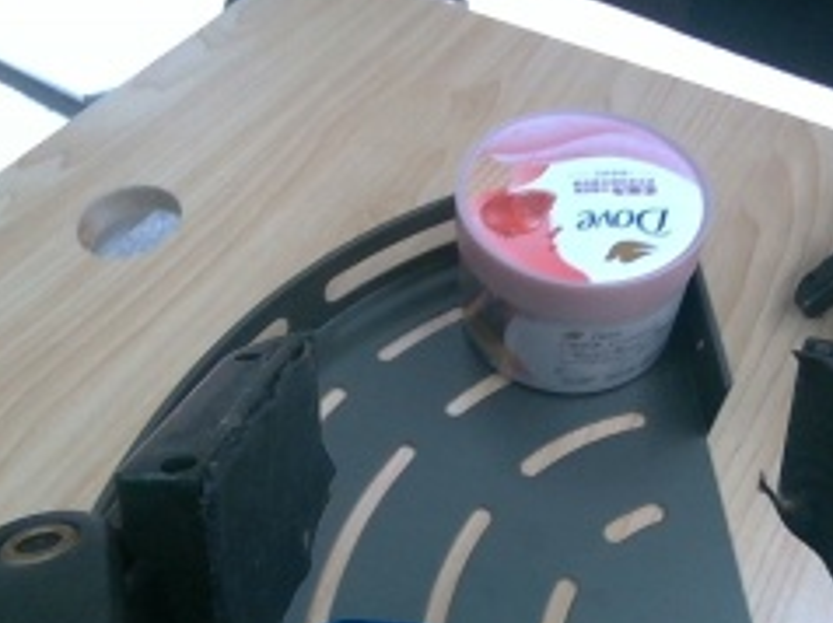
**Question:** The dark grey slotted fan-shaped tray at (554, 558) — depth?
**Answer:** ~27.8 cm

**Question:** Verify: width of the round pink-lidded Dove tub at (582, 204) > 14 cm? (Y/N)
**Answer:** N

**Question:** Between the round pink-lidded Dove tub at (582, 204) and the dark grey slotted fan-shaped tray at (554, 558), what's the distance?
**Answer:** ~13.0 cm

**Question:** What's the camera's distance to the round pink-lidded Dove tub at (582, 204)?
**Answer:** ~28.1 cm

